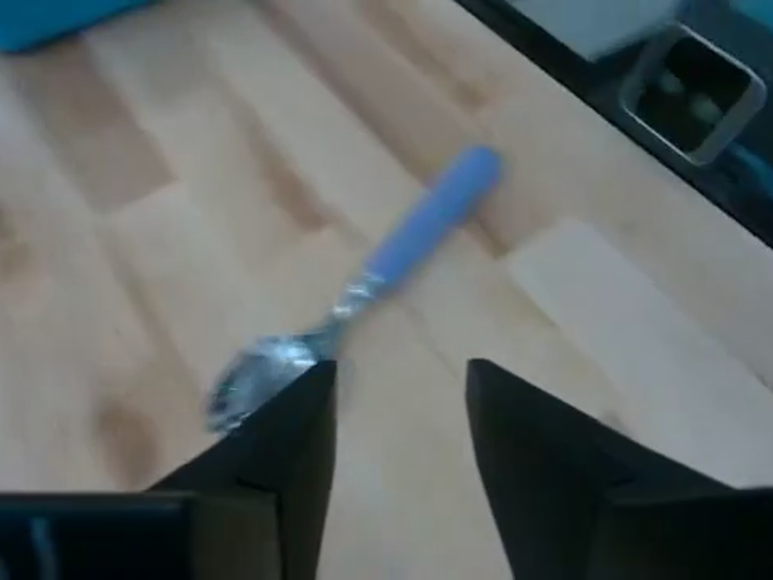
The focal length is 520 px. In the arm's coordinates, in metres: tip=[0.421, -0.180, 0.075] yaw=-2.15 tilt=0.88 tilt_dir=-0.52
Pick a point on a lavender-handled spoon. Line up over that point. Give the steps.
Lavender-handled spoon: pixel (364, 289)
Spot straight below the gripper: (406, 467)
Error right in the picture ~ -0.013 m
Error up in the picture ~ 0.068 m
Picture right, in the arm's axes = (cos(yaw), sin(yaw)) = (cos(-2.15), sin(-2.15)) = (-0.547, -0.837)
Picture up, in the arm's axes = (-sin(yaw), cos(yaw)) = (0.837, -0.547)
Move = error right * picture right + error up * picture up = -0.013 * (-0.547, -0.837) + 0.068 * (0.837, -0.547) = (0.064, -0.026) m
Target = tip + move = (0.421, -0.180) + (0.064, -0.026) = (0.485, -0.206) m
Length of the move = sqrt(0.064**2 + (-0.026)**2) = 0.069 m
Lined up before moving (within 0.02 m)? 0.069 >= 0.02, so no
